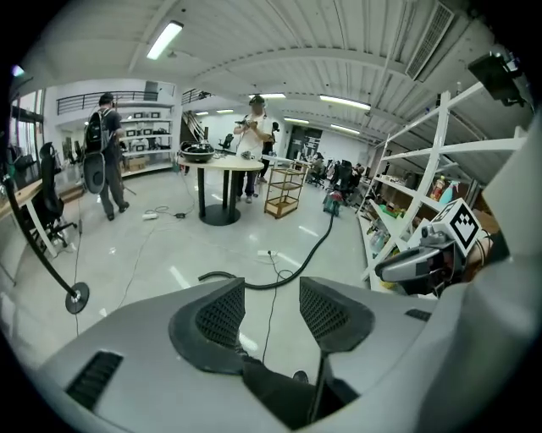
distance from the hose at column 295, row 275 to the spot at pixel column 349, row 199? ~3.44 metres
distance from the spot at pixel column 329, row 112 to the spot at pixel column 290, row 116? ~2.06 metres
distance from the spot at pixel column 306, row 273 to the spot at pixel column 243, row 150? ~1.82 metres
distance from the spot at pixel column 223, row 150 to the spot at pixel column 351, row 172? ~6.21 metres
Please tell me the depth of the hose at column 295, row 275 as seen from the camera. ~1.12 metres
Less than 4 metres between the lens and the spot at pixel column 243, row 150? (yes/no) yes
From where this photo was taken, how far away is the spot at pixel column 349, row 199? ~3.59 metres
